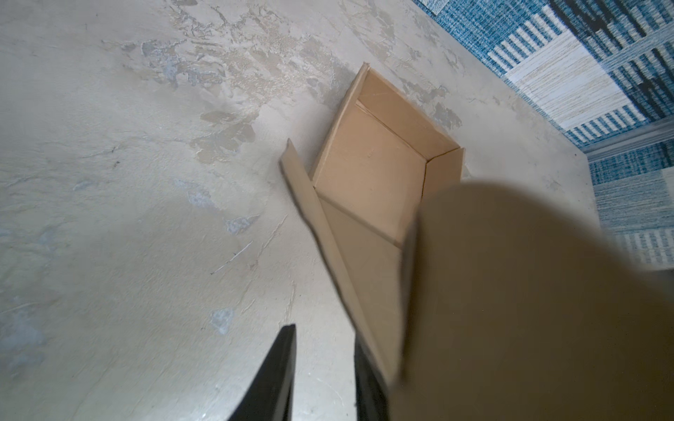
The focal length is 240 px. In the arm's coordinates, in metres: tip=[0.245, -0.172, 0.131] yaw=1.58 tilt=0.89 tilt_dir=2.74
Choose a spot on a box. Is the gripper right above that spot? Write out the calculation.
Box: at (387, 160)
Where the gripper would land: (257, 313)
Gap right in the picture ≈ 0.145 m
Gap up in the picture ≈ 0.162 m
Picture right, in the arm's axes = (cos(yaw), sin(yaw)) = (cos(1.58), sin(1.58)) = (-0.009, 1.000)
Picture up, in the arm's axes = (-sin(yaw), cos(yaw)) = (-1.000, -0.009)
Move = gap right × picture right + gap up × picture up = 0.145 × (-0.009, 1.000) + 0.162 × (-1.000, -0.009) = (-0.163, 0.144) m
New position = tip + move = (0.245, -0.172) + (-0.163, 0.144) = (0.082, -0.028) m
Length of the move = √((-0.163)² + 0.144²) = 0.217 m
Lined up (within 0.02 m)? 0.217 ≥ 0.02, so no
